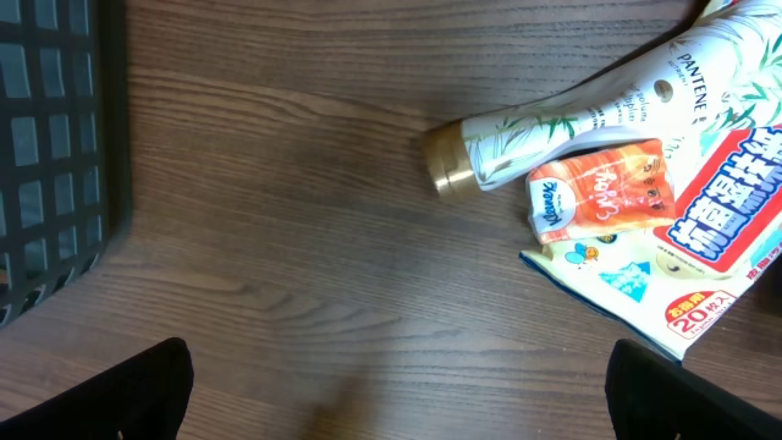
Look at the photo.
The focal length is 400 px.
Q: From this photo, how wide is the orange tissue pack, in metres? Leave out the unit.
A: 0.05
